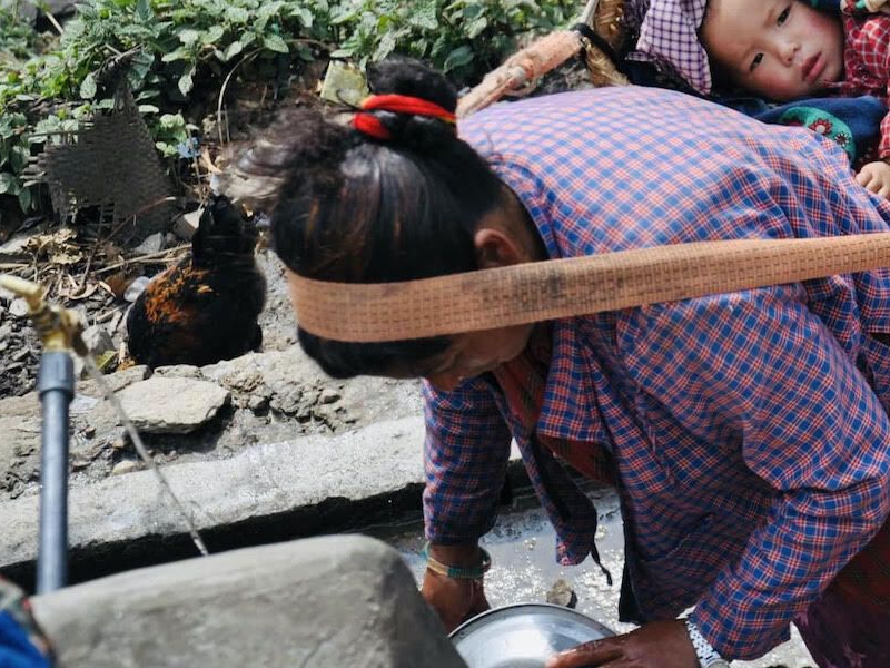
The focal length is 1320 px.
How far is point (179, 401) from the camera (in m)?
3.793
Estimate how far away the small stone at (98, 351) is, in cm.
451.2
